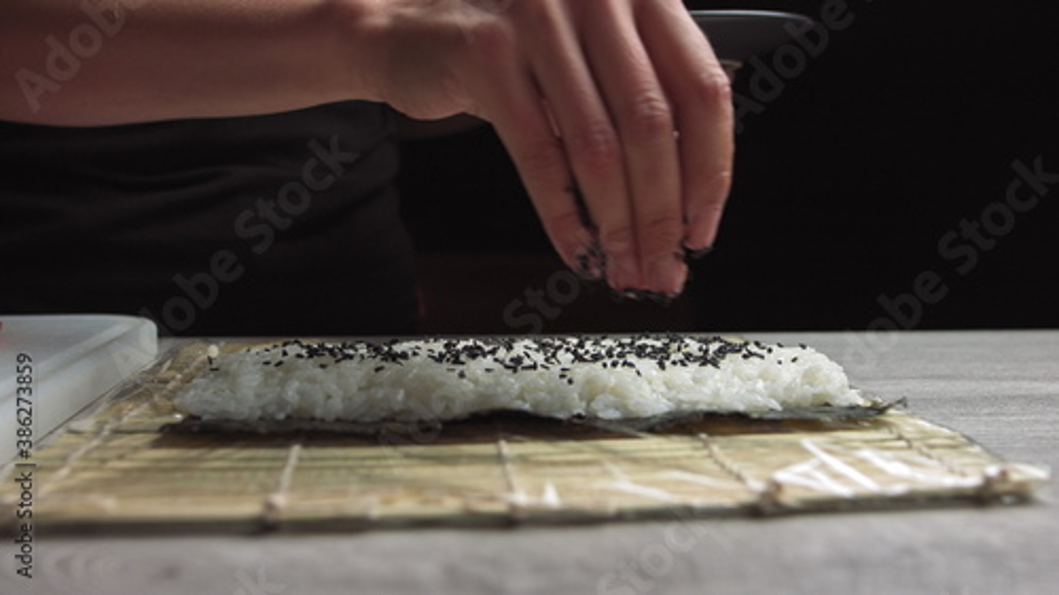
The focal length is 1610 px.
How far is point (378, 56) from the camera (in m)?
0.46
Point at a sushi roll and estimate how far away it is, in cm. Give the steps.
Location: (511, 380)
Opposite edges: (174, 399), (848, 380)
Size in pixels = sqrt((848 - 174)^2 + (399 - 380)^2) = 674 px
True size ≈ 18.5 cm
Depth = focal length * true size / size in pixels = 1610 * 18.5 / 674 = 44.2 cm
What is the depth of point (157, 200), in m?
0.62
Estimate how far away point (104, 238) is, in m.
0.61
